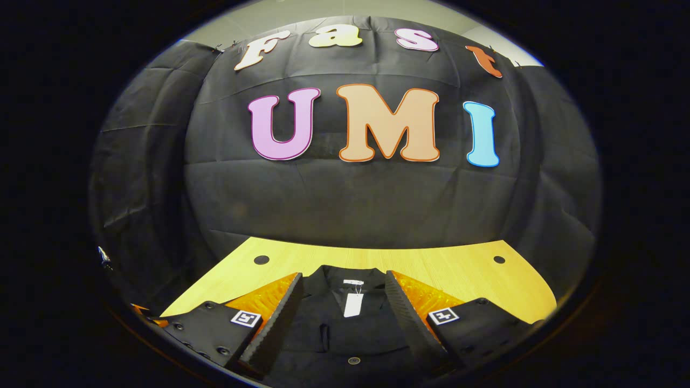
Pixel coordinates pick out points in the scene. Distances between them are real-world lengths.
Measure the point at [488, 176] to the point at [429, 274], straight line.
49.1 cm

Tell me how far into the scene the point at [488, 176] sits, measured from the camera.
51.4 cm

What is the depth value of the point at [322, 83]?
47.9 cm

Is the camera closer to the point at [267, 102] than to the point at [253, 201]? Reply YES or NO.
YES

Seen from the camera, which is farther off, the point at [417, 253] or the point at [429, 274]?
The point at [417, 253]

